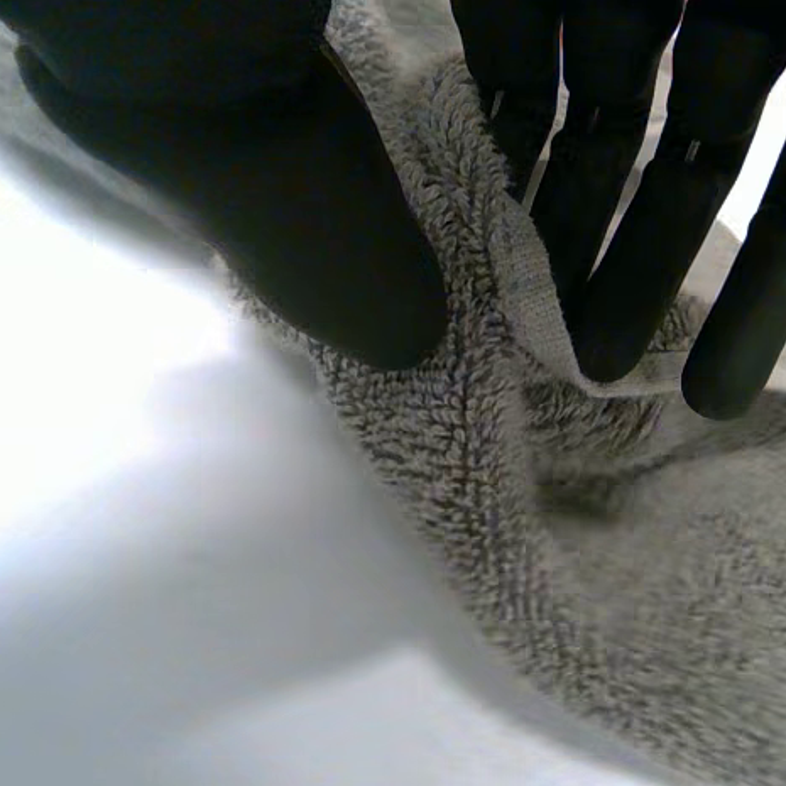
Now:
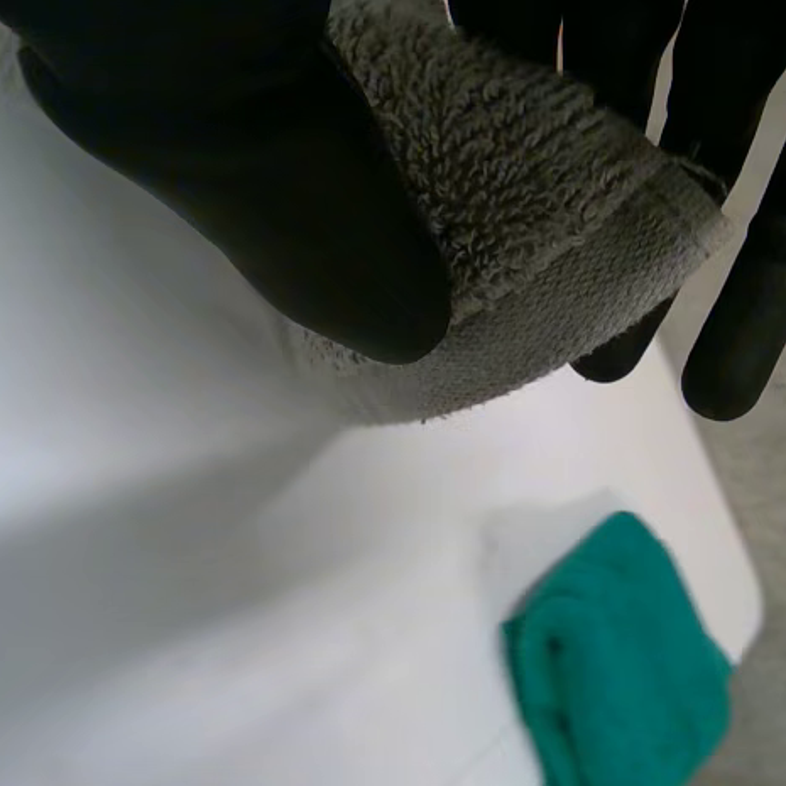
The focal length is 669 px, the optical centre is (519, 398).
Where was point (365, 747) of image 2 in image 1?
out of view
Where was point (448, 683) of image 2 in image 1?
out of view
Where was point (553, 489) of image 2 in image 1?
out of view
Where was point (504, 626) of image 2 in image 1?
out of view
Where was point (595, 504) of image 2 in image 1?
out of view
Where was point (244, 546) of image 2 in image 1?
out of view
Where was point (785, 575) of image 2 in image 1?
out of view
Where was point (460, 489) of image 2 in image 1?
out of view
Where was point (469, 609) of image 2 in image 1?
out of view
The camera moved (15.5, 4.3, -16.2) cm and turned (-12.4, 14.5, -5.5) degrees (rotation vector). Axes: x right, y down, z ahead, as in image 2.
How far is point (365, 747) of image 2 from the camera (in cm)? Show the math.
Same point in image 1: out of view, so can't triangulate
Depth ≈ 34.4 cm
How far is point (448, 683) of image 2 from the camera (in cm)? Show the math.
Same point in image 1: out of view, so can't triangulate
Depth ≈ 39.5 cm
